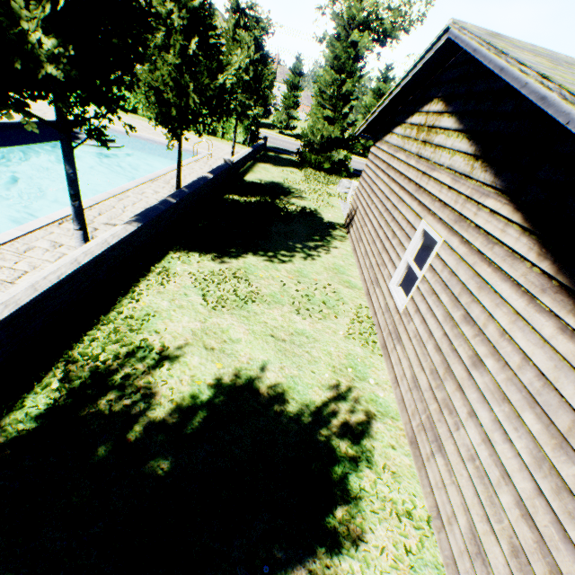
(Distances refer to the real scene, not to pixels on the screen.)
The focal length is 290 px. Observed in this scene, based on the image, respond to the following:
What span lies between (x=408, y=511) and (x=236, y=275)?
5.48 m

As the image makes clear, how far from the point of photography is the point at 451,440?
355cm

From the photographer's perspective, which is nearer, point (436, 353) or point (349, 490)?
point (349, 490)

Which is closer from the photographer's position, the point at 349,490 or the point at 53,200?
the point at 349,490

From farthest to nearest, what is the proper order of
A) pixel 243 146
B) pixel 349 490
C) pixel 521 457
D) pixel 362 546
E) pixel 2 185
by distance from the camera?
pixel 243 146
pixel 2 185
pixel 349 490
pixel 362 546
pixel 521 457

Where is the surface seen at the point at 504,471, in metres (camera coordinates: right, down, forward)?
(2.10, 1.78, 2.79)

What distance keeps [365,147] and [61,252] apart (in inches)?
1599

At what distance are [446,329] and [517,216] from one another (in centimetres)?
169

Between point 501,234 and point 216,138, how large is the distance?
975 inches

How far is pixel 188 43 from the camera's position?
851 centimetres

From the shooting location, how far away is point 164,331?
16.6 feet

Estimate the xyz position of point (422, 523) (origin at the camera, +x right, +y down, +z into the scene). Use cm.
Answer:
(165, 289, 352)

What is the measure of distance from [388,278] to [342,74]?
1880cm

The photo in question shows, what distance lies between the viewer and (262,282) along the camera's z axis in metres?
7.18

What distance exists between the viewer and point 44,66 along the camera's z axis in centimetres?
370

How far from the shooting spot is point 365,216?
387 inches

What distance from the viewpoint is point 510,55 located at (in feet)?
10.7

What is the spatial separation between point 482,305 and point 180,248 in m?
6.62

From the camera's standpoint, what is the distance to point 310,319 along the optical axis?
639 centimetres

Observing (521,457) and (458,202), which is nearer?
(521,457)

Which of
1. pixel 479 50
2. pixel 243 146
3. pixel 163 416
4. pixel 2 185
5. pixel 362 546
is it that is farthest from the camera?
pixel 243 146

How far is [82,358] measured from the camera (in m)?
4.15

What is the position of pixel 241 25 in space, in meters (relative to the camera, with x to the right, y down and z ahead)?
(-2.40, -13.58, 14.91)
